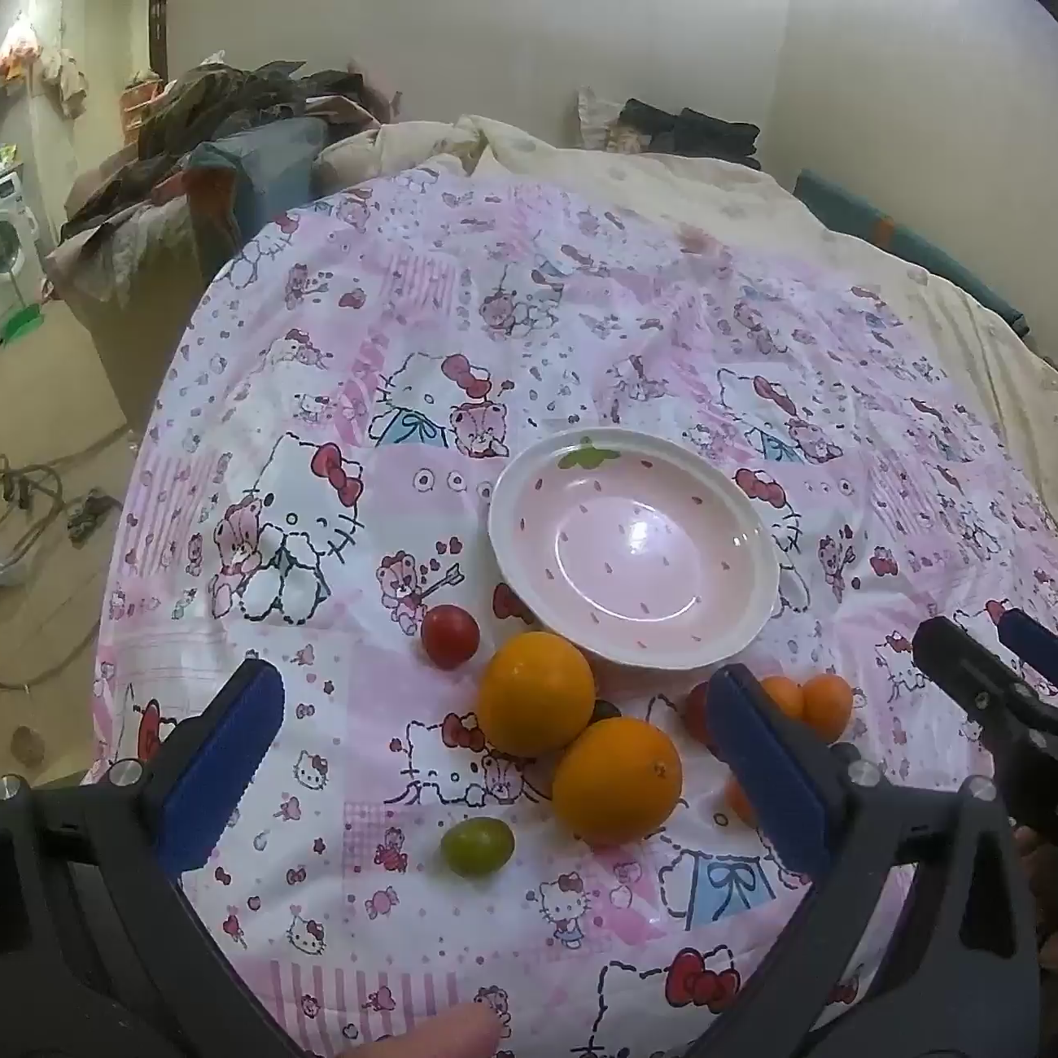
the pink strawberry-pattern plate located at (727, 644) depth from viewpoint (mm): 264
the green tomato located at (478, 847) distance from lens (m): 0.182
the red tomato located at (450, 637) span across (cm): 3.1
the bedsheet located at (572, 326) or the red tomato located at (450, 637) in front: red tomato
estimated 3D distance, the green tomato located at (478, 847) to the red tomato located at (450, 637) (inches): 4.3
